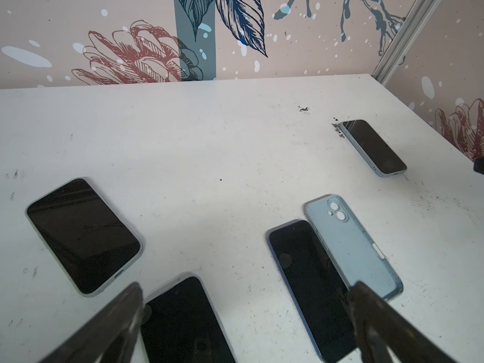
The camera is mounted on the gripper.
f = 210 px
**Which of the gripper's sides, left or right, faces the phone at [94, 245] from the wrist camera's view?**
left

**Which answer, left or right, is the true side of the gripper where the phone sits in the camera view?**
left

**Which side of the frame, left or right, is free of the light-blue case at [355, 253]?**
left

